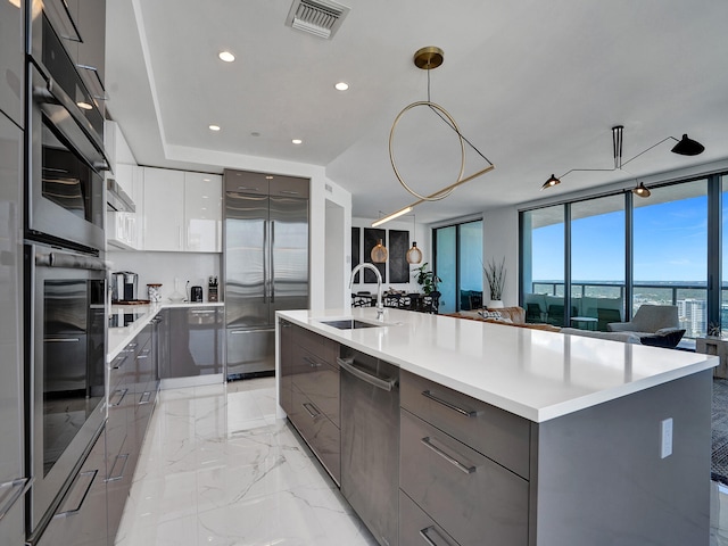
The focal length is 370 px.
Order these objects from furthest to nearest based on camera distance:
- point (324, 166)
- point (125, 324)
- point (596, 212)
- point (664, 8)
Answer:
point (596, 212)
point (324, 166)
point (125, 324)
point (664, 8)

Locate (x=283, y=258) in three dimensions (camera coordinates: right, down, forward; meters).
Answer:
(-1.00, -0.18, 4.62)

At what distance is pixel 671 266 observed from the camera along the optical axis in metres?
5.45

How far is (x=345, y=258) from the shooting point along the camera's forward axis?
21.1 ft

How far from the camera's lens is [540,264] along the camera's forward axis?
7578mm

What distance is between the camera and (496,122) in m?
3.73

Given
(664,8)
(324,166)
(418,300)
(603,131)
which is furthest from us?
(418,300)

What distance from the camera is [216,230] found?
14.9ft

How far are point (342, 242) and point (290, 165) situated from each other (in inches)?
83.0

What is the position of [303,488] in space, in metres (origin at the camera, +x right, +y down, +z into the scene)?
(-0.36, 1.26, 2.17)

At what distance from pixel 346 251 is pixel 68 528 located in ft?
18.4

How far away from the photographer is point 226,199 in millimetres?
4367

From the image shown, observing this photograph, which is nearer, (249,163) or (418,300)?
(249,163)

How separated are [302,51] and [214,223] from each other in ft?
8.88

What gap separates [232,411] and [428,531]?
2629mm

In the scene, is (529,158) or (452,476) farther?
(529,158)

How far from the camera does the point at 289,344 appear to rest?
9.64ft

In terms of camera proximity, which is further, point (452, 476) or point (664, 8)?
point (664, 8)

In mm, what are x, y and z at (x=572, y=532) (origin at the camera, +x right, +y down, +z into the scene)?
(533, 663, 947)

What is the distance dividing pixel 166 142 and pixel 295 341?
2.75 meters

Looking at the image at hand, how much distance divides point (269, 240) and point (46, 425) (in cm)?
379

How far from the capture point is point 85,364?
115 cm

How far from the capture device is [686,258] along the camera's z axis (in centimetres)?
529
